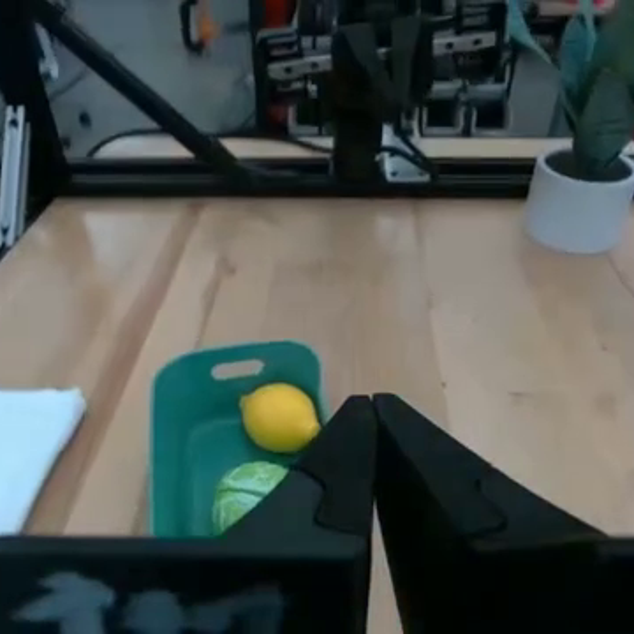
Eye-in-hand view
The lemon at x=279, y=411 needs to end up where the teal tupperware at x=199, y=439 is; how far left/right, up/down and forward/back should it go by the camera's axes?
left by 5.4cm; down by 2.3cm; forward by 2.9cm
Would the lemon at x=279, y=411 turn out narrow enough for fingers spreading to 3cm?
no
